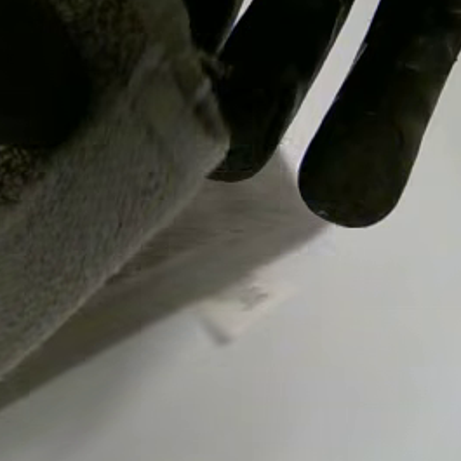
**Across, is the white care label seen at (228,314) bigger than 4.1 centimeters? Yes or no?**
no

**Looking at this photo, what's the depth of the white care label seen at (228,314)? (in cm)**
28.6 centimeters

